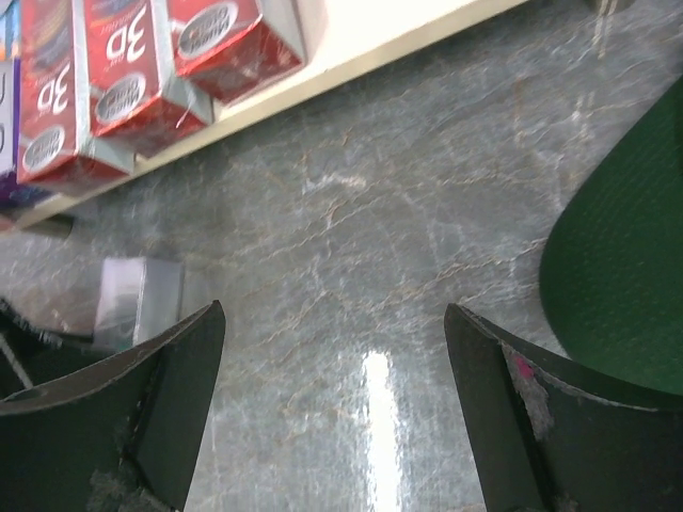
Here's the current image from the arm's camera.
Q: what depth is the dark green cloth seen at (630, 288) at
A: 17.4 centimeters.
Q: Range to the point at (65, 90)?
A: 24.9 centimeters.
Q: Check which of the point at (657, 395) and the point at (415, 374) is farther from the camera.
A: The point at (415, 374).
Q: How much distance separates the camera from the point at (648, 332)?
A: 16.9 centimeters.
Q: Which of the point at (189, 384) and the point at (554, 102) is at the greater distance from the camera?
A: The point at (554, 102).
